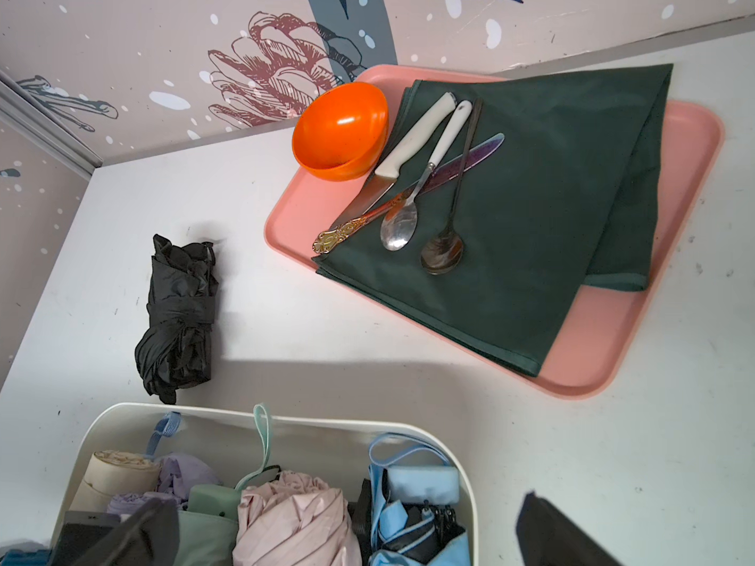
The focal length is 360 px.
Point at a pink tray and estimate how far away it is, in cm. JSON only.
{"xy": [606, 356], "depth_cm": 27.7}
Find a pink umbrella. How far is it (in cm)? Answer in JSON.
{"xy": [295, 542], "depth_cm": 21.8}
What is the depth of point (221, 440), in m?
0.380
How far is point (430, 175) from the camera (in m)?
0.385
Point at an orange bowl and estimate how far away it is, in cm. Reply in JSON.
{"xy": [342, 132], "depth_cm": 42.0}
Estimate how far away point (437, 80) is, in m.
0.418
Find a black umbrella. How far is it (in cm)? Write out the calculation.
Pixel: (175, 316)
Edges: (148, 317), (213, 323)
Size in pixels = √((213 − 148)² + (323 − 317)²) = 65 px
True size ≈ 7.1 cm
Distance from the camera = focal length × true size / size in pixels = 360 × 7.1 / 65 = 39.3 cm
